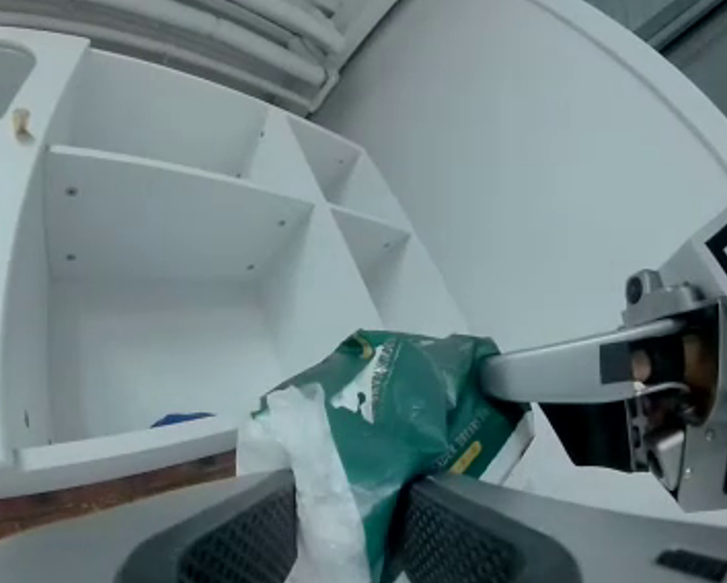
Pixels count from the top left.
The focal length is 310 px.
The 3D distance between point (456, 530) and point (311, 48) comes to 159.7 centimetres.
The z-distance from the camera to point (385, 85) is 121.2 centimetres.
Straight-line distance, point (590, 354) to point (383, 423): 10.9 centimetres.
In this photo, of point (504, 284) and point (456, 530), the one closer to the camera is point (456, 530).
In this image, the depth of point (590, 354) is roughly 13.1 centimetres.
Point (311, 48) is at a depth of 117.2 centimetres.
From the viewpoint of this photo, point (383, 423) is 10.1 centimetres away.
